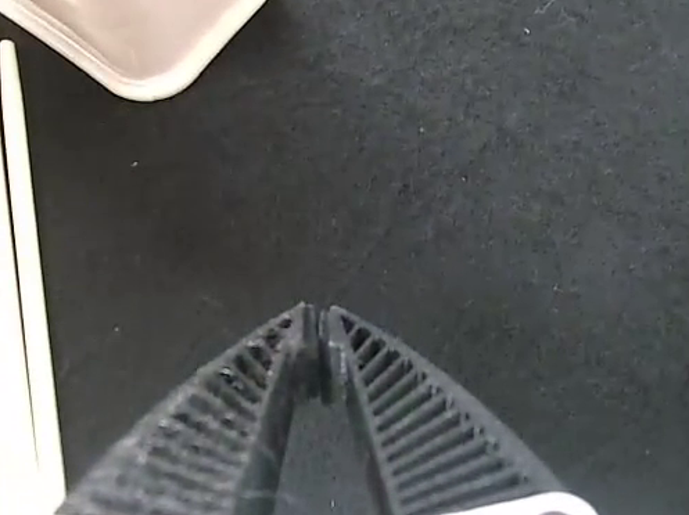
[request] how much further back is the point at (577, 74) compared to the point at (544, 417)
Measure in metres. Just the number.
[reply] 0.027
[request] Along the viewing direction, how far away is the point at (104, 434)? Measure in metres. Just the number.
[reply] 0.177
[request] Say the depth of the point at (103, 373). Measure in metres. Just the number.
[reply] 0.181
